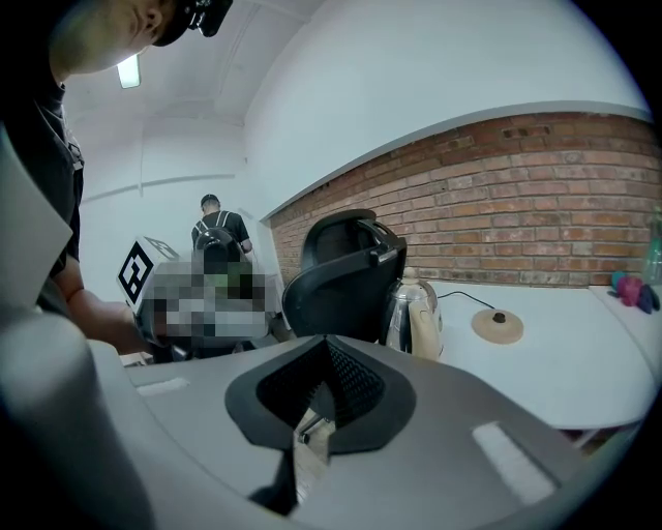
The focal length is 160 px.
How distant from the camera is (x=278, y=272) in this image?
88.85 inches

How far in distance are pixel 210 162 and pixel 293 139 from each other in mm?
1499

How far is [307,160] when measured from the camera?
1.026 m

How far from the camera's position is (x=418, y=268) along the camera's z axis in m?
0.775

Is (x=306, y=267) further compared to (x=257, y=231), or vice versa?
(x=257, y=231)

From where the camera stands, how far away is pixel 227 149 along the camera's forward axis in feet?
5.860

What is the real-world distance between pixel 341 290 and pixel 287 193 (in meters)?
1.216

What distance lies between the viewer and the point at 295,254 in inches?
68.68

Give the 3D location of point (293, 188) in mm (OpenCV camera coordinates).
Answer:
(-303, -582, 1229)

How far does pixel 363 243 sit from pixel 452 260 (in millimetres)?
536

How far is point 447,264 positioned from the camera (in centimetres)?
65.7

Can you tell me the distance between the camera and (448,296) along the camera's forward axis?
0.543m

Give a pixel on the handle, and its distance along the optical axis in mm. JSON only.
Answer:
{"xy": [426, 328], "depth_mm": 207}

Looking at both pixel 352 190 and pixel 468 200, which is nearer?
pixel 468 200

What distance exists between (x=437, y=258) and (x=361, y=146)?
0.684 m

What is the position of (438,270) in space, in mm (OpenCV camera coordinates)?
(545, 61, 696)

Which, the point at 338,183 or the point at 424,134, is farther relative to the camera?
the point at 338,183

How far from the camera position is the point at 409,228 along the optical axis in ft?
2.522
